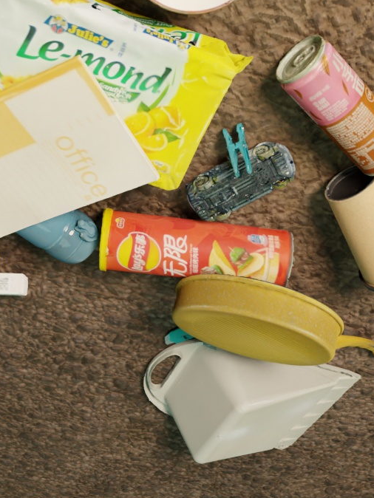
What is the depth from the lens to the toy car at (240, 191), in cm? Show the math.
Edges: (191, 207), (291, 155)
Real span parallel to the image plane ≈ 12.1 cm
Apparent span = √((291 − 191)² + (207 − 155)²) = 113 px
Focal length ≈ 680 px
Distance = focal length × real span ÷ apparent span = 680 × 12.1 ÷ 113 = 72.8 cm
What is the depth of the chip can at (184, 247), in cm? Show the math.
Edges: (100, 239), (293, 258)
Real span parallel to the image plane ≈ 22.3 cm
Apparent span = √((293 − 100)² + (258 − 239)²) = 194 px
Distance = focal length × real span ÷ apparent span = 680 × 22.3 ÷ 194 = 78.2 cm
